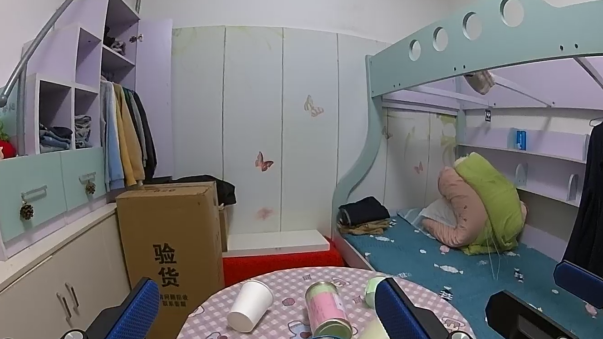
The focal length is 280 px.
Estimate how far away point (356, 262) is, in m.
1.542
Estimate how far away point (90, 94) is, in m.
1.086
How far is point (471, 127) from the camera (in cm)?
178.5
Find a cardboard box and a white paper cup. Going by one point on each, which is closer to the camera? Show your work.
Cardboard box: pixel (167, 223), depth ≈ 114.7 cm
White paper cup: pixel (255, 297), depth ≈ 49.5 cm
Compare the depths: 49.5 < 114.7
Closer to the camera: white paper cup
